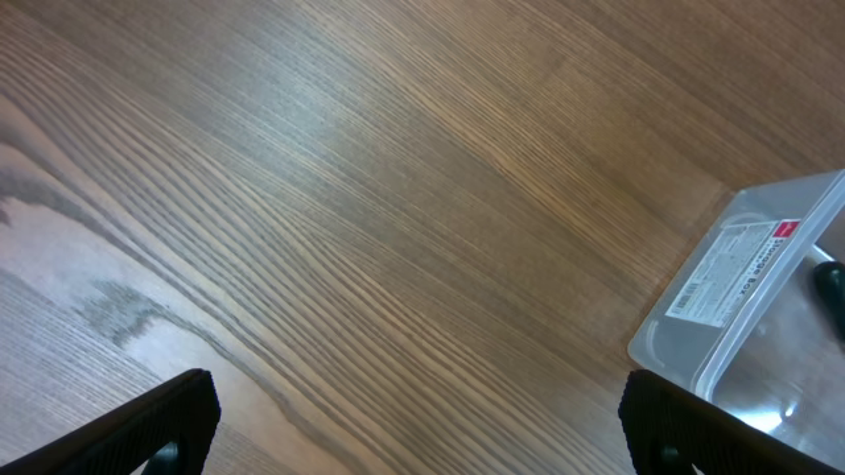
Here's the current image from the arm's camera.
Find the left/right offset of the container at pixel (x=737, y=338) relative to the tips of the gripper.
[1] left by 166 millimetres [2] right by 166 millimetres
[2] right by 166 millimetres
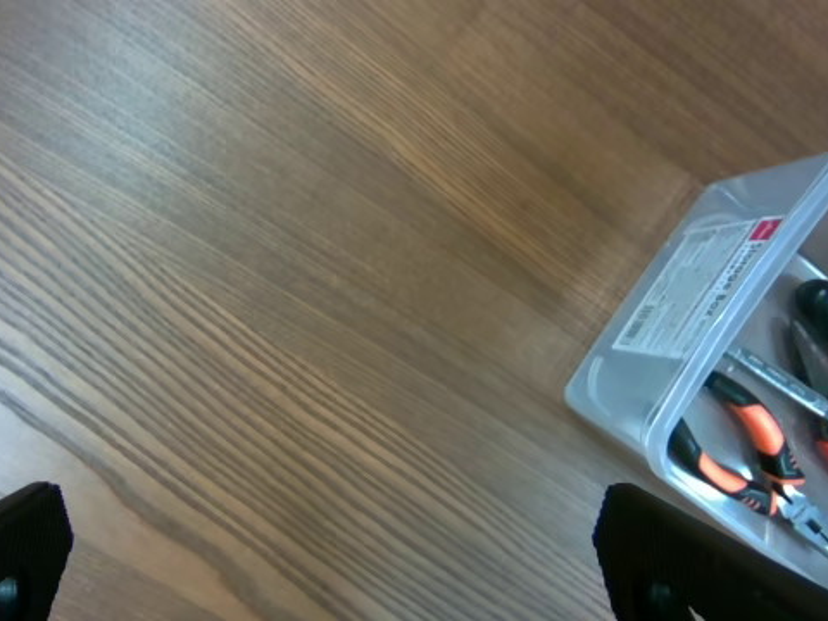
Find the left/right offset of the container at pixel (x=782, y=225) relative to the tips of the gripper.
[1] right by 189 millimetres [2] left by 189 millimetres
[1] right by 189 millimetres
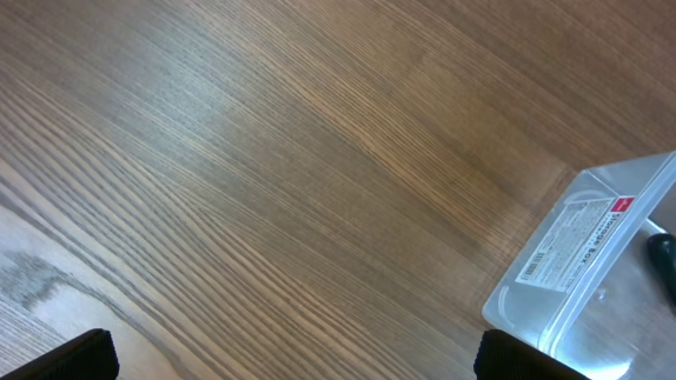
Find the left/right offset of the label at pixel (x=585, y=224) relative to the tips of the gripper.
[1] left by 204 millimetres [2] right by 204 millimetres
[2] right by 204 millimetres
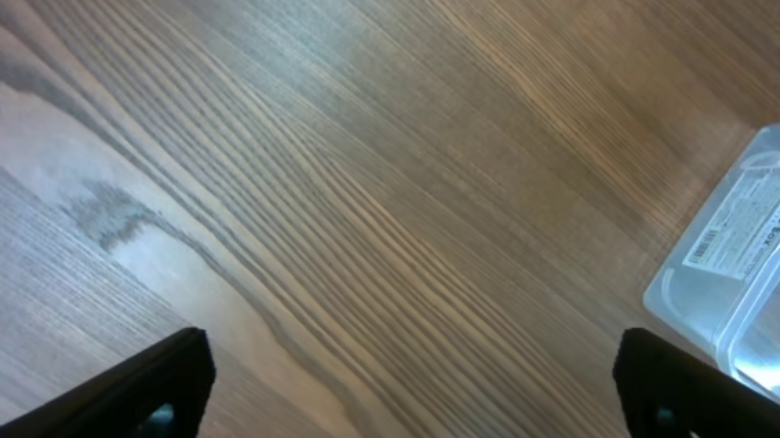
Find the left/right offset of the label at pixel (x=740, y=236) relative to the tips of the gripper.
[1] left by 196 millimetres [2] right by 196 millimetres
[2] right by 196 millimetres
